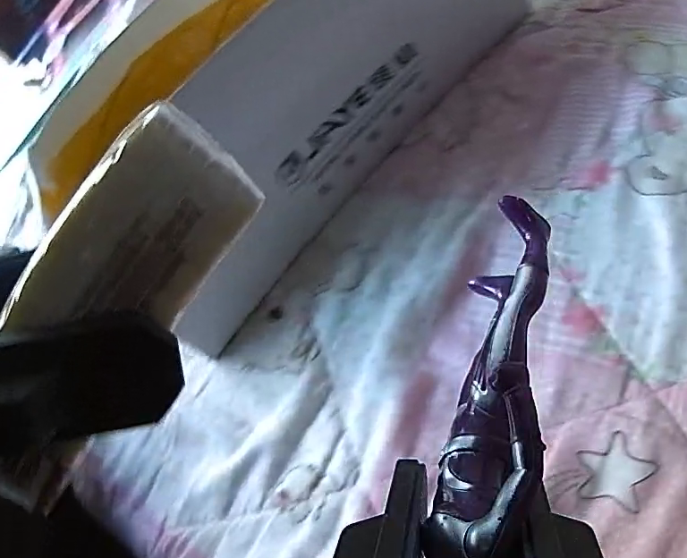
**Let me know the depth of point (269,207). (Unit: centimetres)**
28.7 cm

**Of the two, point (381,224) and point (456,284), which one is farther back?**
Point (381,224)

**How far away does point (679,19) sit from the point where this was shot? (Unit: centimetres)**
26.2 cm

**How far is point (269,207) located from point (456,284)? (Unit: centimetres)**
10.7 cm

**Determine whether point (538,0) or point (175,131) is closer to the camera.**
Point (175,131)

**Give me the depth of point (507,462). (Unit: centimetres)**
9.2 cm

**What's the straight distance from point (507,462) over to point (679,19)? (Unit: centimetres)**
30.7 cm

**Can you estimate how far point (381,224) is from point (175,131)? (Unit: centimetres)**
22.1 cm

